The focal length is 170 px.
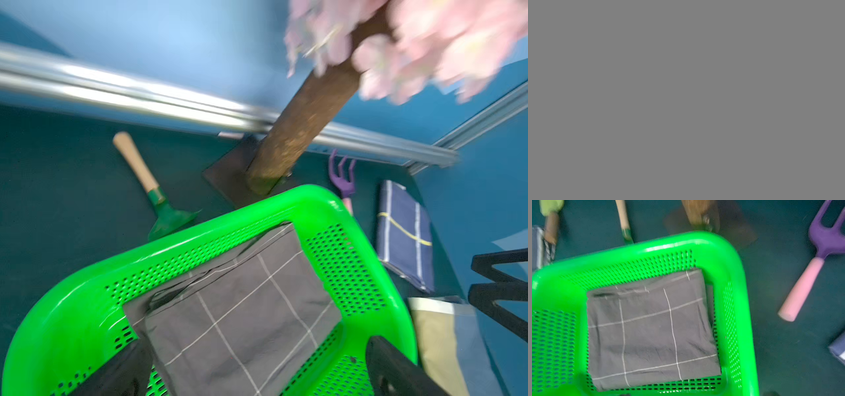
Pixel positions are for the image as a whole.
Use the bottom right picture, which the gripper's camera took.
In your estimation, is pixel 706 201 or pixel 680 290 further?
pixel 680 290

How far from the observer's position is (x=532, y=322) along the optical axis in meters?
0.28

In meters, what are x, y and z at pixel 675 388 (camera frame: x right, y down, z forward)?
(-0.022, 0.146, 0.279)

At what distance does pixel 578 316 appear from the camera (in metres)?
0.35

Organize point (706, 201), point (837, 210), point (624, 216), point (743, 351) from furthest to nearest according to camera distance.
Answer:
point (624, 216) > point (837, 210) > point (706, 201) > point (743, 351)

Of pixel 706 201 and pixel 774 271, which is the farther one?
pixel 774 271

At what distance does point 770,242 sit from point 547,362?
43.6 cm

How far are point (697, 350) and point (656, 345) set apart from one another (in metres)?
0.07

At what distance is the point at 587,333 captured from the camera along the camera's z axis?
347mm

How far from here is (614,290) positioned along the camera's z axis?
332 millimetres

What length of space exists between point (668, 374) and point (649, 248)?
187 mm

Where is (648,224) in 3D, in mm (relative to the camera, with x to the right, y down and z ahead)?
(-83, -144, 374)

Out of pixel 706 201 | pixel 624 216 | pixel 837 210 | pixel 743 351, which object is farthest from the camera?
pixel 624 216

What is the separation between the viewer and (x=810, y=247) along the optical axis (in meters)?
0.28

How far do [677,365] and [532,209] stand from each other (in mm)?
557

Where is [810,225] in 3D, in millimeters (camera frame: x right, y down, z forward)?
(204, -111, 284)

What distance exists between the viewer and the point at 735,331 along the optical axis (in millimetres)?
208

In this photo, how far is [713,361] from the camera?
0.837ft

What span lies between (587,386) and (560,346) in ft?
0.29

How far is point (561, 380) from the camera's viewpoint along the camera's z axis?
303 mm

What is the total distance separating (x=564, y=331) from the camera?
32.4 cm

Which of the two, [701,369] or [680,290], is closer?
[701,369]

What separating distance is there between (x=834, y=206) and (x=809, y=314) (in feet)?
0.57
